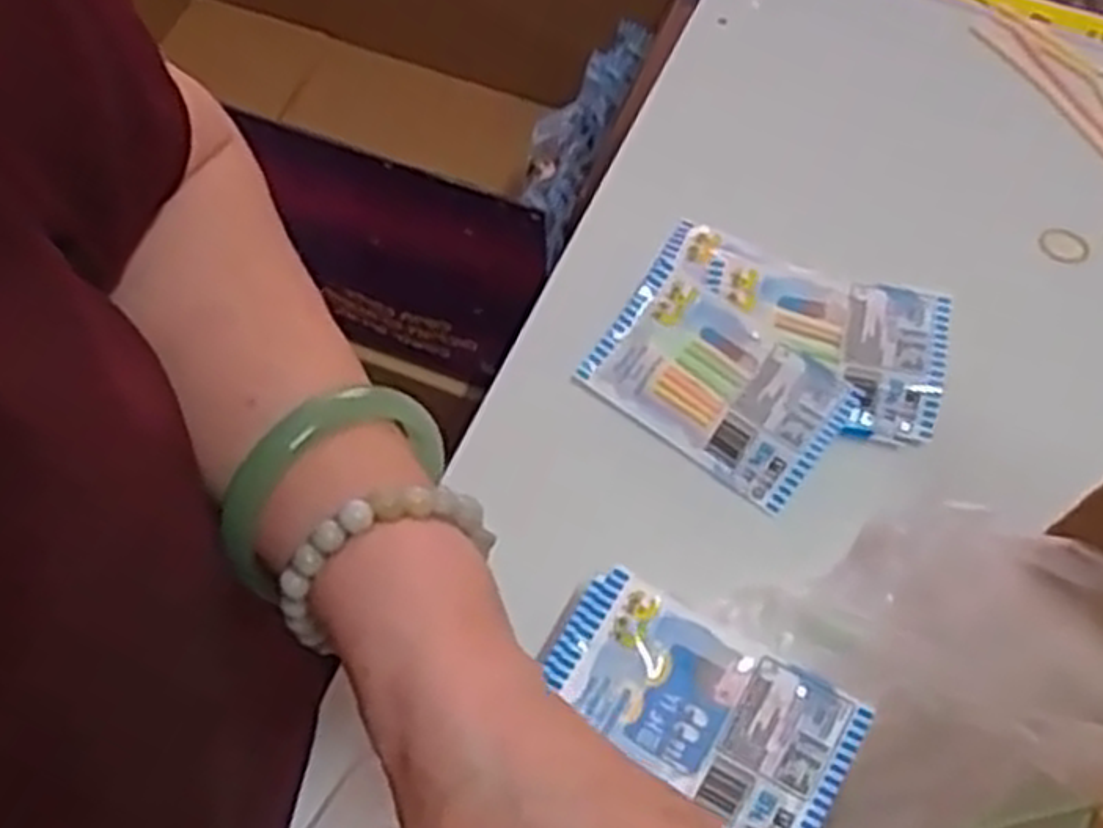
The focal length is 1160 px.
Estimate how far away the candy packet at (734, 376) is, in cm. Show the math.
Opposite edges: (634, 321), (822, 454)
Physical span ≈ 9.8 cm
Span in pixels = √((822 − 634)² + (454 − 321)²) = 230 px
Depth = focal length × physical span ÷ span in pixels = 1160 × 9.8 ÷ 230 = 49.4 cm
